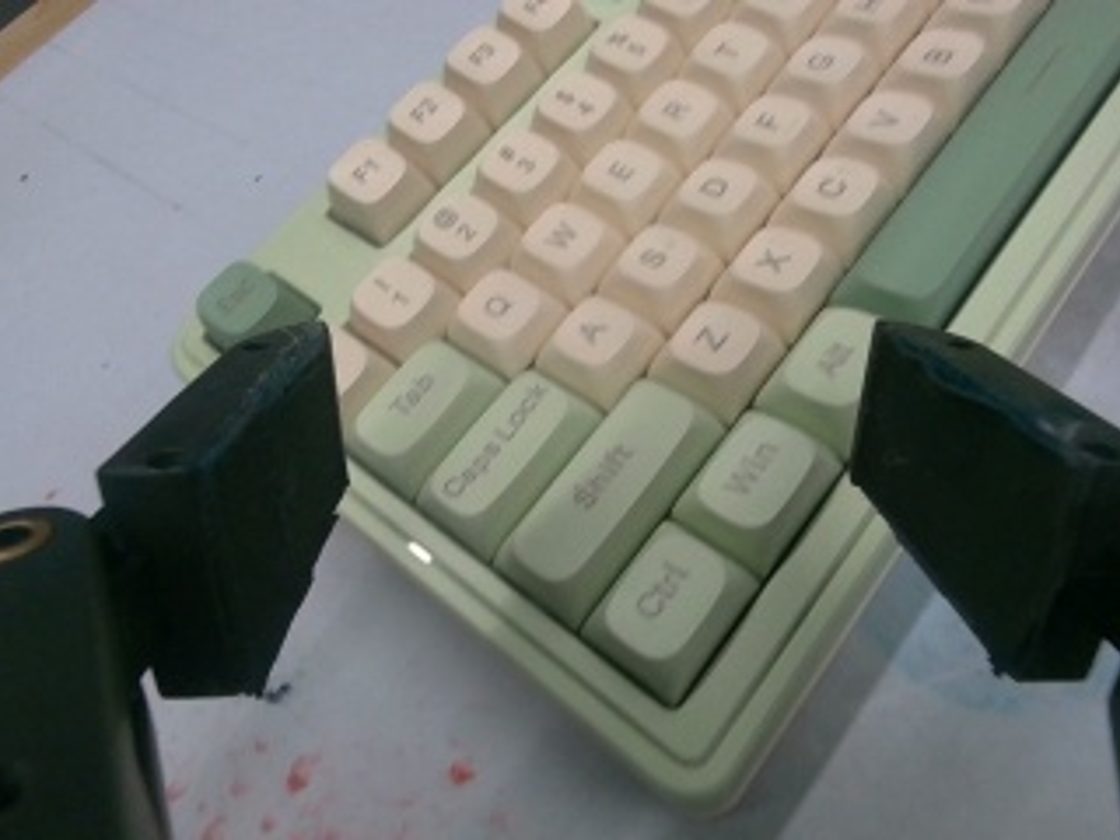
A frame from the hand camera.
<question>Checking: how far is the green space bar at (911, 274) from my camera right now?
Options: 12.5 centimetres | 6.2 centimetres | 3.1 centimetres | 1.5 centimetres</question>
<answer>12.5 centimetres</answer>
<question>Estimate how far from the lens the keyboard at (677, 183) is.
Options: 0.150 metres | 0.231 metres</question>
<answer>0.150 metres</answer>
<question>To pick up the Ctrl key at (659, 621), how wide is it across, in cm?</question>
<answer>1.7 centimetres.</answer>
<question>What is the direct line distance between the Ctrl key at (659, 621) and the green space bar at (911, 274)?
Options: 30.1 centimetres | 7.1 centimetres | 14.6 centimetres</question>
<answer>7.1 centimetres</answer>
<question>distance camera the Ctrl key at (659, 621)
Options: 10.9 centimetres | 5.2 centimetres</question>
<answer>10.9 centimetres</answer>
